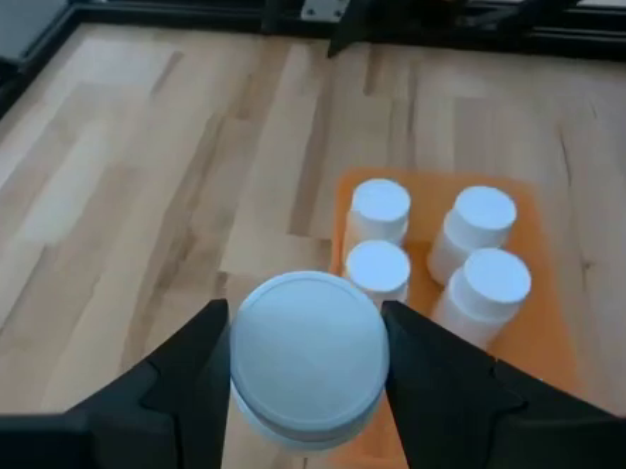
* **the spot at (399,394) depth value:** 93 millimetres
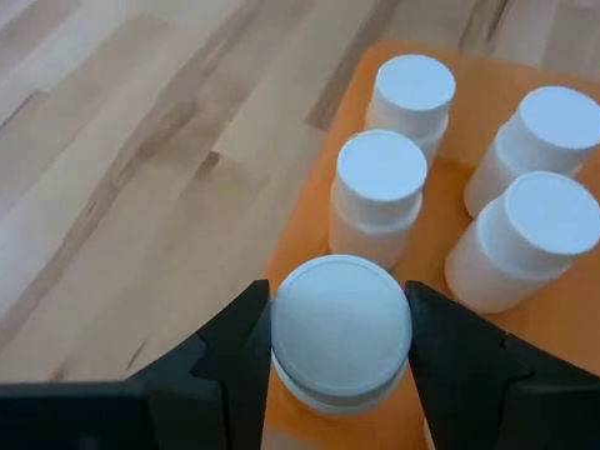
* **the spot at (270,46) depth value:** 303 millimetres
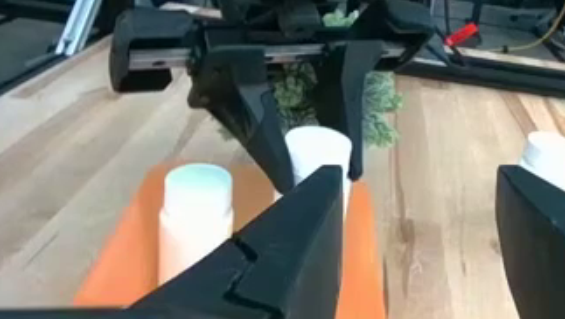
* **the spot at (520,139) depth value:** 586 millimetres
